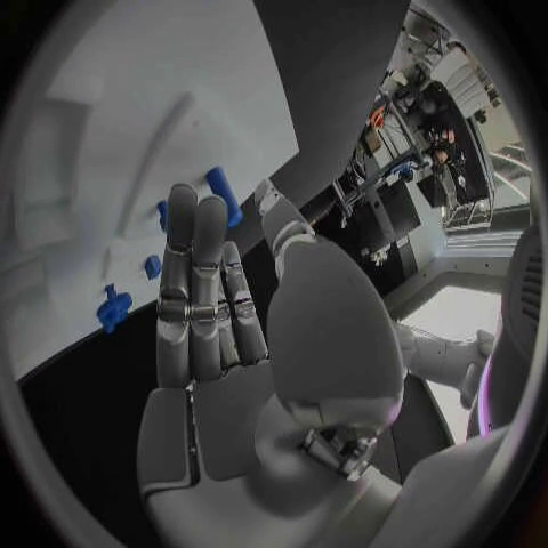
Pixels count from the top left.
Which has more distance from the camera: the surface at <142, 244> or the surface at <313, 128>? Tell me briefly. That would be the surface at <313, 128>.
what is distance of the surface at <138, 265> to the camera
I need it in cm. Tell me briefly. I'd say 14.8 cm.
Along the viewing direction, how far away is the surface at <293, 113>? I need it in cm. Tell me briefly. 12.1 cm from the camera.
